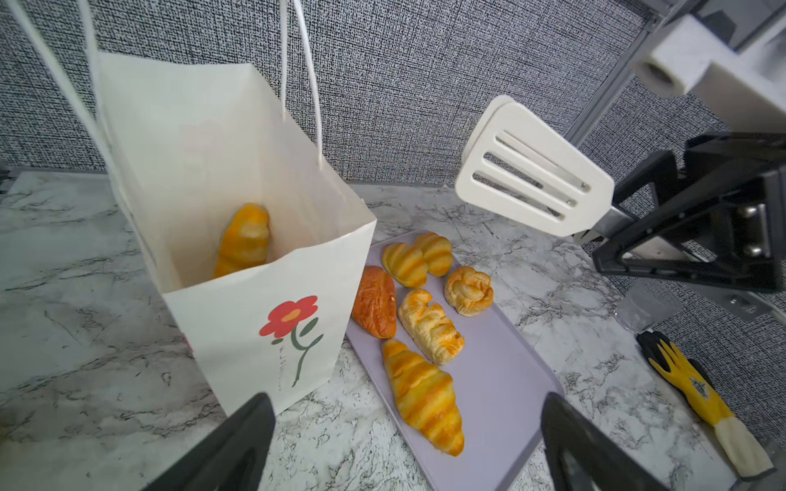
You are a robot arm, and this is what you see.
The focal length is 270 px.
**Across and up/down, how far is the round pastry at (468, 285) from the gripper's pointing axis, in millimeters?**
113 millimeters to the right, 171 millimeters down

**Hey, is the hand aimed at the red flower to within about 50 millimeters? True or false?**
false

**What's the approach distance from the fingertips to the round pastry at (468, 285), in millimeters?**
approx. 333 millimeters

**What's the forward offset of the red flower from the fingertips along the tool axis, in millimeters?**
approx. 82 millimeters

